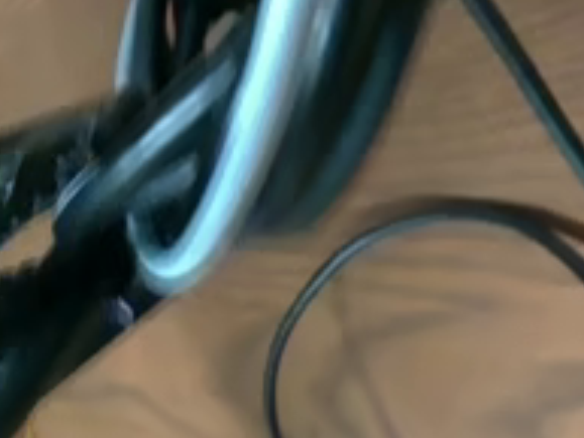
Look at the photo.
- true distance pixel [576, 315] to pixel [521, 297]: 2 centimeters
- pixel [446, 348] depth estimate: 30 centimeters
- pixel [521, 297] distance from viewpoint: 26 centimeters
- d(pixel [216, 430], pixel [298, 243]): 16 centimeters
- farther of pixel [576, 315] and pixel [298, 243]: Pixel [298, 243]
